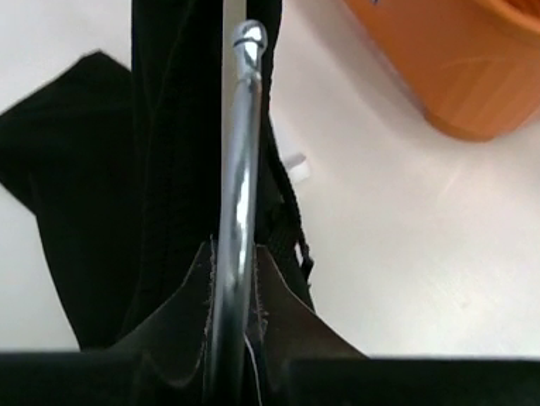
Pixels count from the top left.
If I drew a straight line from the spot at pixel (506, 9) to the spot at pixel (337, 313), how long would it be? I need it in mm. Roughly 249mm.
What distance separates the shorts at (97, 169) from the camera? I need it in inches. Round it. Somewhere near 18in.
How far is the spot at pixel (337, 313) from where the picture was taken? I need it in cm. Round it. Approximately 43cm.
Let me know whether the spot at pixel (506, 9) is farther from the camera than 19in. no
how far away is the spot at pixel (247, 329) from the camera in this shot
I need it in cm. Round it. Roughly 9cm.
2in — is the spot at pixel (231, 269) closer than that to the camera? no
